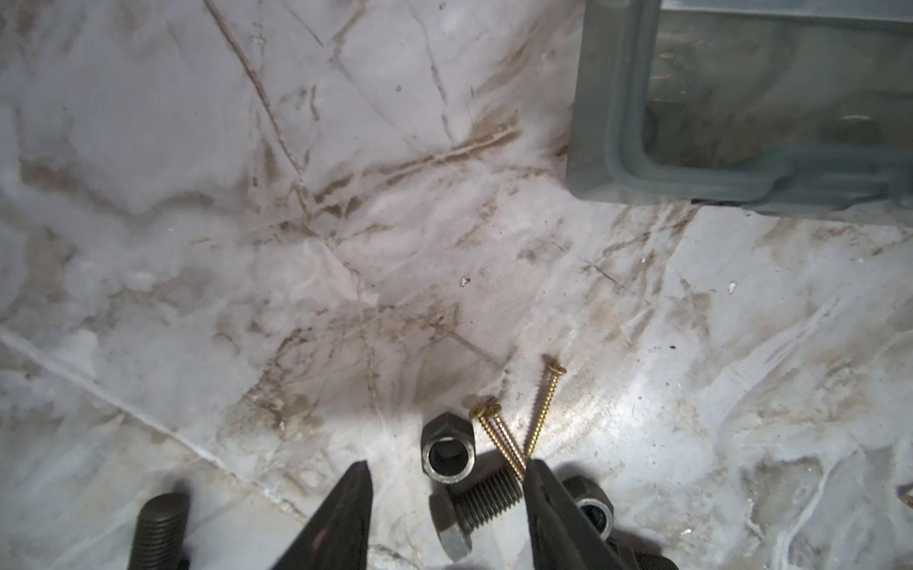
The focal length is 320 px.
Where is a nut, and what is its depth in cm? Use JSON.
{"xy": [448, 440], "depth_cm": 12.5}
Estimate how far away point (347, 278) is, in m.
0.12
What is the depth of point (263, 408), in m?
0.13
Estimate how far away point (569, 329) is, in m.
0.13
